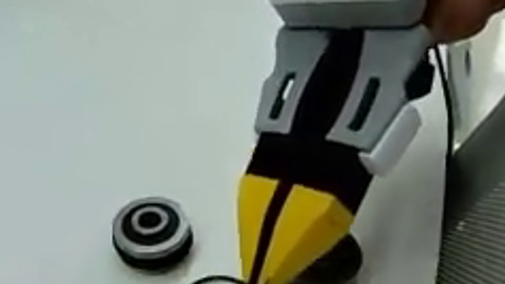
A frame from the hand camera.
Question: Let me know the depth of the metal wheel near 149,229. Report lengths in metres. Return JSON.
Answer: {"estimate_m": 0.229}

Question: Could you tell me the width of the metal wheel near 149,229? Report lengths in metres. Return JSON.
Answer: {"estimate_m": 0.042}

